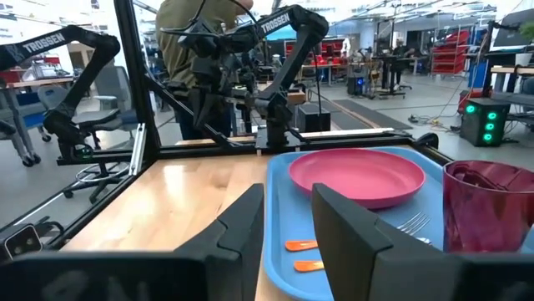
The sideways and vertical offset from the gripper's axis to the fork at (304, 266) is three centimetres right and nineteen centimetres down.
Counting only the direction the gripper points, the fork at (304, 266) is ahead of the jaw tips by sixteen centimetres.
